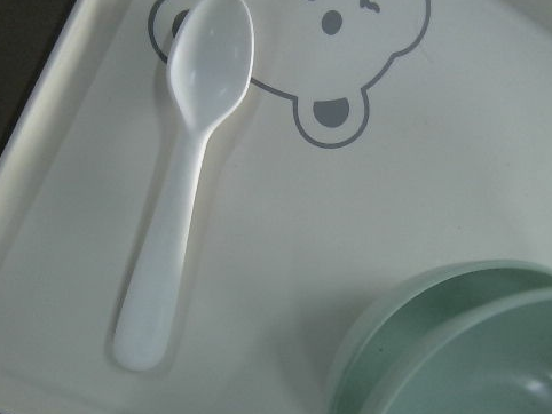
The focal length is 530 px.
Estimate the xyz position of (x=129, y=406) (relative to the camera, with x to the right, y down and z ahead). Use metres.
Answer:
(-0.064, 0.087, 0.231)

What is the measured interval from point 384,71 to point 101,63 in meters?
0.120

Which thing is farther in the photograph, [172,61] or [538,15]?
[538,15]

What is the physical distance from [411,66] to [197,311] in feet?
0.480

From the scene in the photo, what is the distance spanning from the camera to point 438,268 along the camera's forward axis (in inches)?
9.80

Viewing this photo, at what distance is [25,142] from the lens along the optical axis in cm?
21.2

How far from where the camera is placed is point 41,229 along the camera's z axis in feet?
0.725

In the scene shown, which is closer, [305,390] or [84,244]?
[84,244]

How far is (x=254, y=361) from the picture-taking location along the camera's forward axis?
9.43 inches

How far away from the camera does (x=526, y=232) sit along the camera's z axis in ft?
0.848

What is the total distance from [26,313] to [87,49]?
0.110m

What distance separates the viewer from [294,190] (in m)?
0.238

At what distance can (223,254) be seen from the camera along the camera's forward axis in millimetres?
234

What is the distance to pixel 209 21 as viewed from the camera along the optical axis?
219 mm

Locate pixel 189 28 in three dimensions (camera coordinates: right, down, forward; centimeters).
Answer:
(-3.4, -7.1, 21.8)

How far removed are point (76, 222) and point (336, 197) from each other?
111 millimetres

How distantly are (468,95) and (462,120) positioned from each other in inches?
0.47

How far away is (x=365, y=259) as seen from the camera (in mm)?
245

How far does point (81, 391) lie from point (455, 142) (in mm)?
201

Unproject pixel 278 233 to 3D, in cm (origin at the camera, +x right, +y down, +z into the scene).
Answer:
(0.1, 1.2, 23.8)

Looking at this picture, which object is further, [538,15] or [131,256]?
[538,15]
